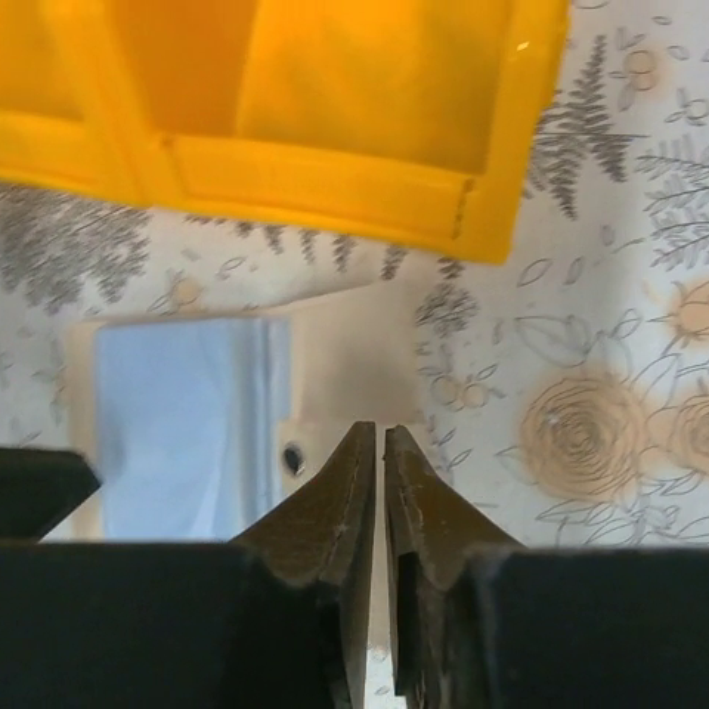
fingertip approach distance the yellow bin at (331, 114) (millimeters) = 131
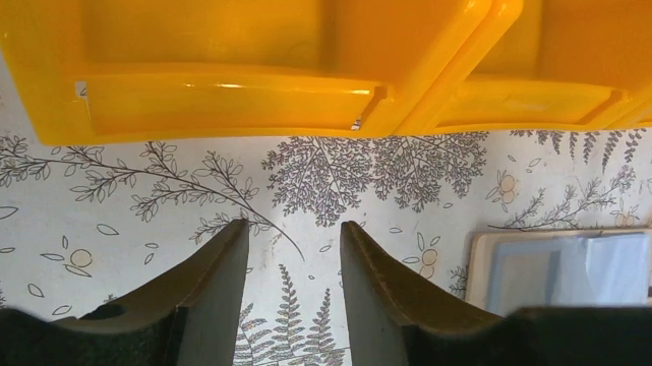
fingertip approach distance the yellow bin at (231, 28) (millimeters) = 70
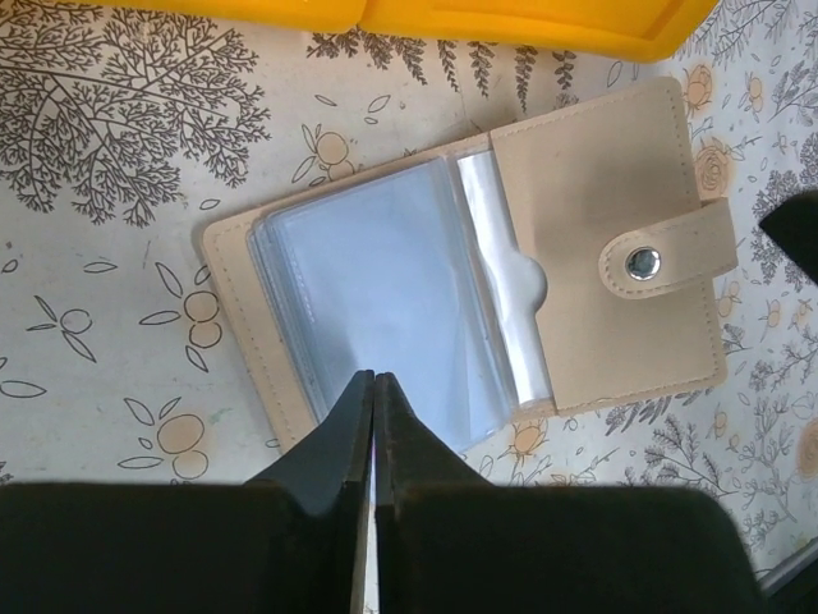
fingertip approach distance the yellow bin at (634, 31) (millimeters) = 100
